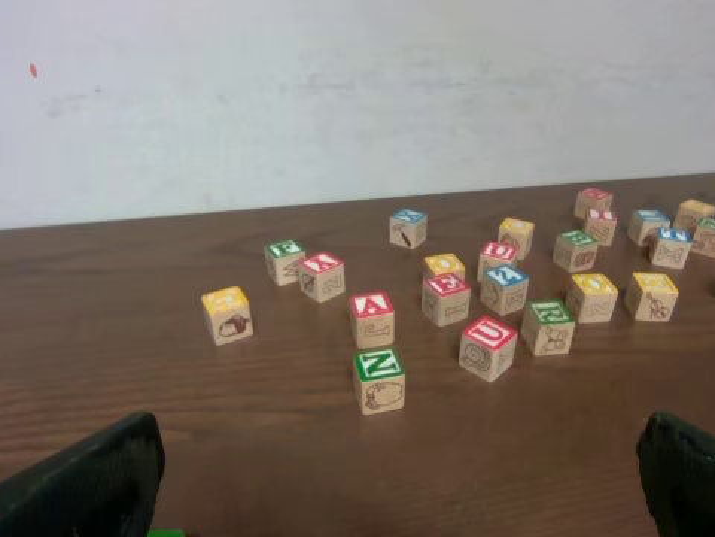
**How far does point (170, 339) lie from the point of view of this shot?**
Somewhere near 39.4 cm.

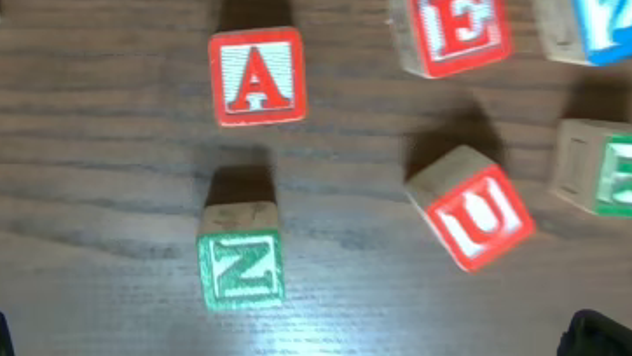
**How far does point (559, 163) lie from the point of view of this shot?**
Somewhere near 22.7 cm.

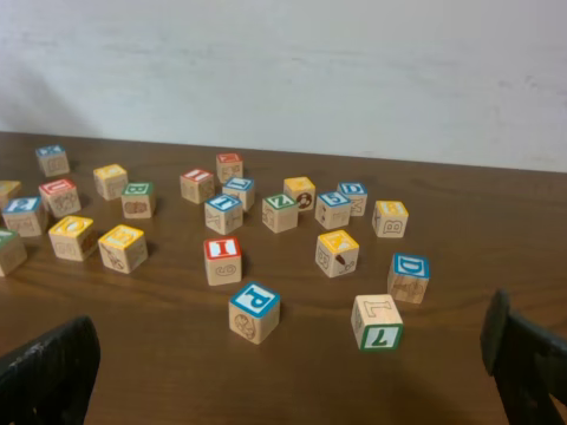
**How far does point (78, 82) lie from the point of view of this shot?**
Somewhere near 58.1 cm.

